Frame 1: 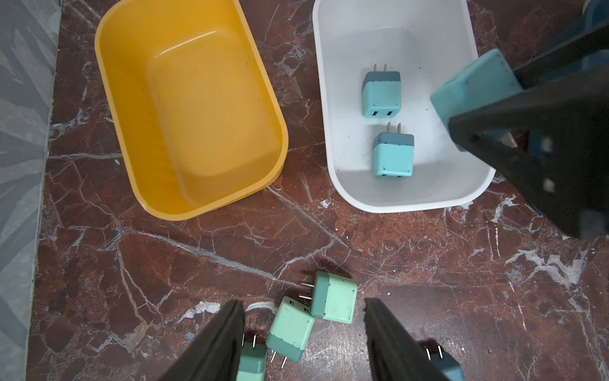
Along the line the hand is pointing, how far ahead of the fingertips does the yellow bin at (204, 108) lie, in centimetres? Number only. 23.7
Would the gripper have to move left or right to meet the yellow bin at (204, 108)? left
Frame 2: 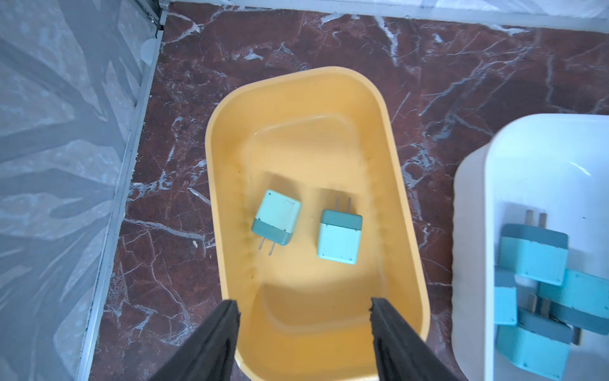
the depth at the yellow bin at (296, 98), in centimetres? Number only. 21.7
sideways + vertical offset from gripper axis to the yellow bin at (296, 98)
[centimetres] 0.7 to the left, 6.7 up
